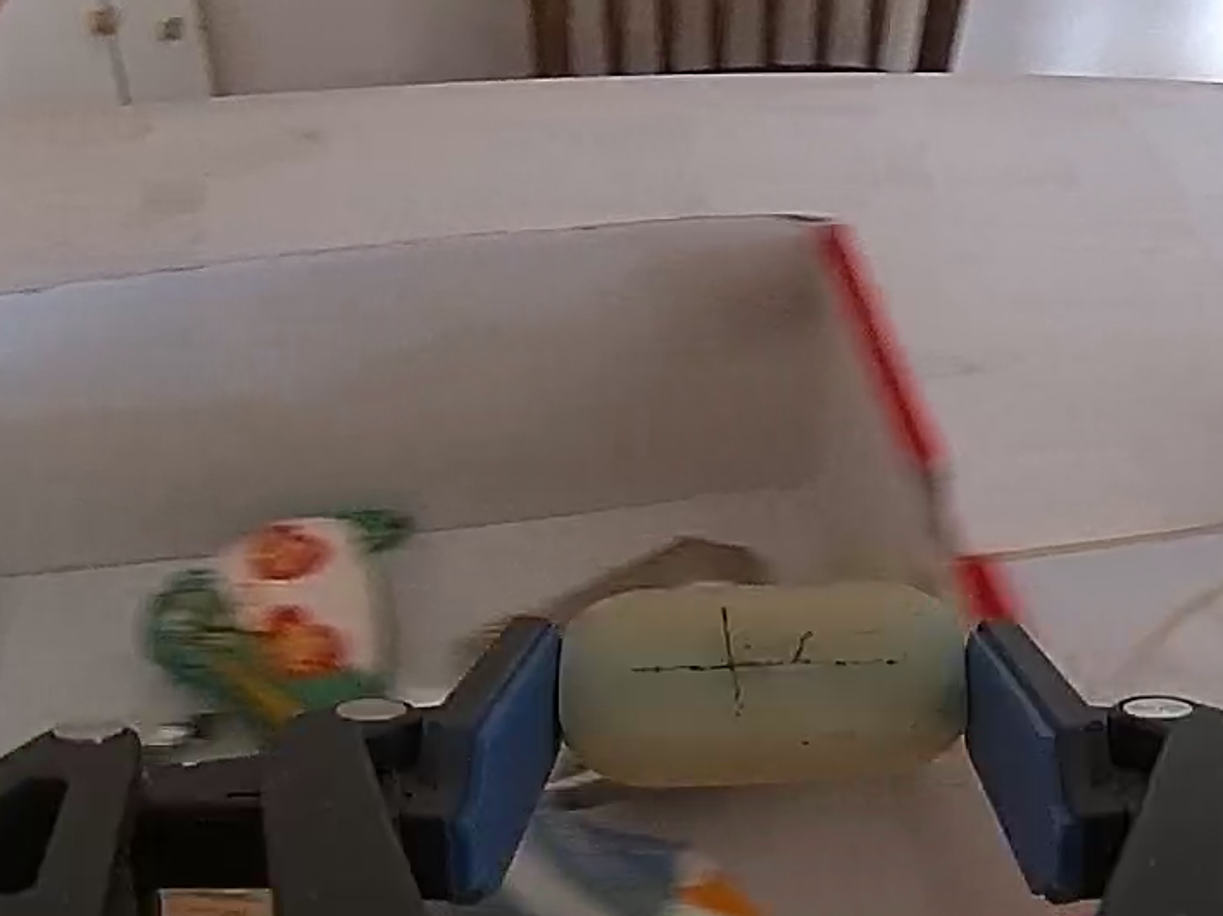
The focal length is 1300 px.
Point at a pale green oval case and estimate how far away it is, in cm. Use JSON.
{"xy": [761, 682], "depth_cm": 14.1}
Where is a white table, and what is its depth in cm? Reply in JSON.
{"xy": [1122, 190], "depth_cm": 58.0}
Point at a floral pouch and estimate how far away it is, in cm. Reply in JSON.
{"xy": [276, 611], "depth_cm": 32.4}
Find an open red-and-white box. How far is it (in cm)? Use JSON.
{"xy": [364, 378], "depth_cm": 35.8}
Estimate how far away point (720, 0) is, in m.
1.243
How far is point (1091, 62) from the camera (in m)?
1.467
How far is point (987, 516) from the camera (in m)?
0.428
